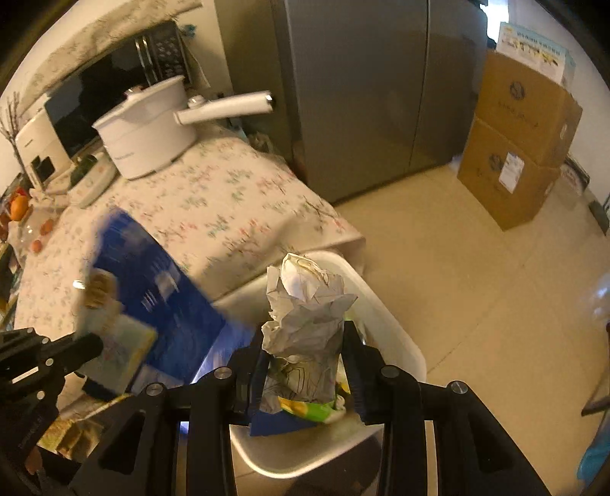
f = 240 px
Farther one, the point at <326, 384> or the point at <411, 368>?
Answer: The point at <411, 368>.
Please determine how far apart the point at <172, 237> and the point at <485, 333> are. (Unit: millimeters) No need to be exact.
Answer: Approx. 703 millimetres.
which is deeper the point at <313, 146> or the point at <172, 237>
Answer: The point at <313, 146>.
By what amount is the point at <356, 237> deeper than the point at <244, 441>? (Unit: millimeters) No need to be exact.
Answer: Approx. 141 millimetres.
